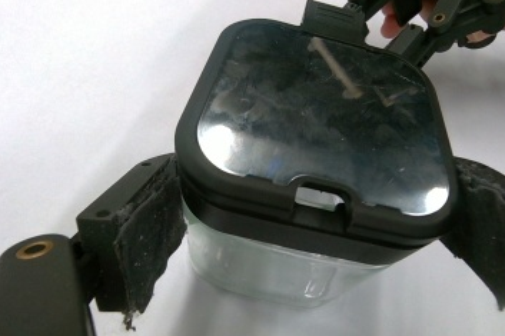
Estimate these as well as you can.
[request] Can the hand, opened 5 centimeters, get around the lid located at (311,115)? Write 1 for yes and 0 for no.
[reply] 0
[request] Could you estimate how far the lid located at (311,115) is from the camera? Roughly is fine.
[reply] Close to 8 centimeters.
